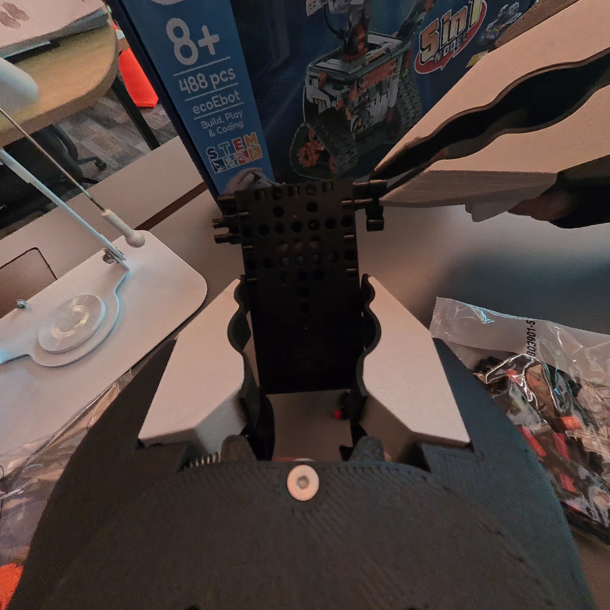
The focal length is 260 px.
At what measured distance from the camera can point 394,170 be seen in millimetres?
121

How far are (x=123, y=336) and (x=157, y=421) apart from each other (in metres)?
0.216

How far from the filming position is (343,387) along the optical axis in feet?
0.435

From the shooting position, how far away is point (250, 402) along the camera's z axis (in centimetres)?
7.5

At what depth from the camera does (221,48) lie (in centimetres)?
17.2

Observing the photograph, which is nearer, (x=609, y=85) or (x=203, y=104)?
(x=609, y=85)

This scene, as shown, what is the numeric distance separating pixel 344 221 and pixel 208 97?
0.161 meters

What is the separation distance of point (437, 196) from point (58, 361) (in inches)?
12.37

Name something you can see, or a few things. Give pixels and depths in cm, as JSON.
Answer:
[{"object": "black perforated block", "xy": [297, 264], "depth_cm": 12.6}, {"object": "tall blue toy box", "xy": [231, 99], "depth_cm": 19.8}, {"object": "small black connector", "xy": [374, 211], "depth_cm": 12.9}]

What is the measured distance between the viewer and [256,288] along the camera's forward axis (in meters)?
0.128

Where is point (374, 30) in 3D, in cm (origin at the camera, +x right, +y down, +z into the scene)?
(5.2, -20.7, 19.2)

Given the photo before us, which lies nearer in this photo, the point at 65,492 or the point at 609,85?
the point at 65,492

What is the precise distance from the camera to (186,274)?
26.6 cm

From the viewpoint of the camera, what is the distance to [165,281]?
0.265m

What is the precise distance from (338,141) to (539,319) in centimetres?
23.2

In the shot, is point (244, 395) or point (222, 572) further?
point (244, 395)

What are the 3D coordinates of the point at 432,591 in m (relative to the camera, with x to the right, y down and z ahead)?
(0.019, 0.042, 0.038)

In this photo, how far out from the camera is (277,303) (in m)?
0.128
